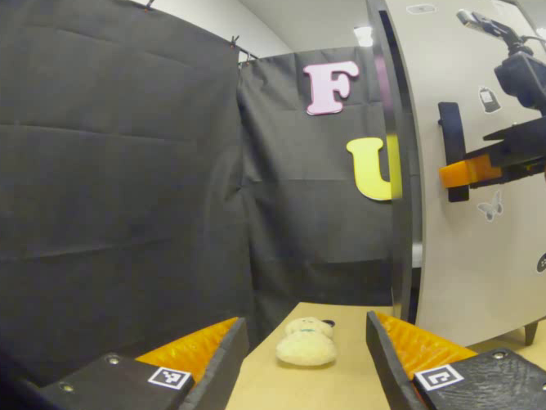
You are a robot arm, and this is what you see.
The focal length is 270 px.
[request] For this image, is the camera closer to the point at (172, 330) or not, when compared with the point at (288, 97)?
[reply] Yes.
[request] How far from the camera would you say the point at (318, 298) is in cm?
[reply] That's 108.4 centimetres.
[request] For this image, determine the depth of the point at (373, 108). Answer in cm.
[reply] 108.4 centimetres.
[request] Using depth, how far is the point at (318, 298) from the point at (288, 97) in cm?
[reply] roughly 110.0 centimetres
[request] Could you tell me how far apart the point at (239, 279) and the point at (373, 108) really are in cm?
[reply] Estimated: 107.1 centimetres.
[request] Depth of the point at (239, 279) from the viewer in cm?
[reply] Maybe 108.3 centimetres.
[request] Between the point at (215, 181) and the point at (318, 26), which is further from where the shot was taken?
[reply] That's the point at (318, 26).
